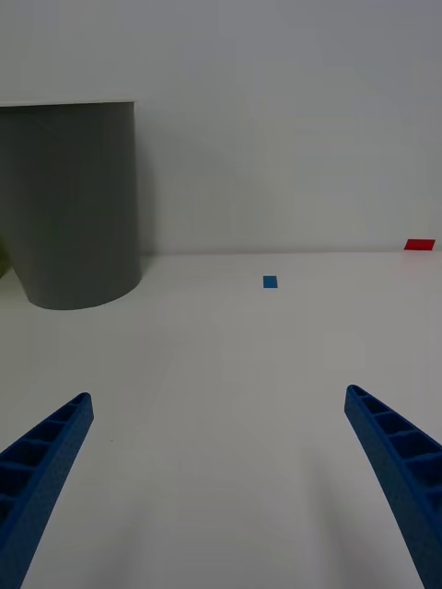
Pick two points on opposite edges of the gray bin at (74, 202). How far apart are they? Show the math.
True size: about 25.2 cm
Edges: (64, 104), (73, 310)
Apparent size = sqrt((73 - 64)^2 + (310 - 104)^2) = 206 px
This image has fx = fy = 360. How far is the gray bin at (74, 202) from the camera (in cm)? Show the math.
Distance = focal length * true size / apparent size = 360 * 25.2 / 206 = 44.0 cm
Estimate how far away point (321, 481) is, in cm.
23.9
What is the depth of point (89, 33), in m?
0.493
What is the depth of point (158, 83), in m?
0.511
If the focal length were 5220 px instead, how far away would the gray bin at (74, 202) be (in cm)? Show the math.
Distance = focal length * true size / apparent size = 5220 * 25.2 / 206 = 638.6 cm
